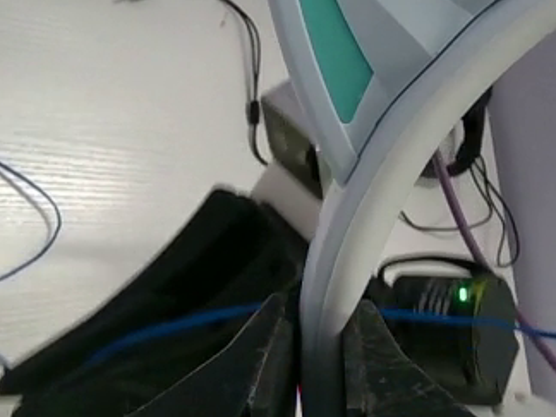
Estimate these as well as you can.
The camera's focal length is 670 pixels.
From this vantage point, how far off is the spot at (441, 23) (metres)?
Approximately 0.112 metres
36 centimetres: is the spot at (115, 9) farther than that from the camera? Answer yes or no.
Yes
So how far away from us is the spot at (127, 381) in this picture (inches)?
Approximately 10.6 inches
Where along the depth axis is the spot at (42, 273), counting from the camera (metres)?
Approximately 0.460 metres
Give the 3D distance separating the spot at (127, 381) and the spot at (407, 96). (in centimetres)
Approximately 19.5 centimetres
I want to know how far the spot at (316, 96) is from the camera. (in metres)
Approximately 0.116 metres
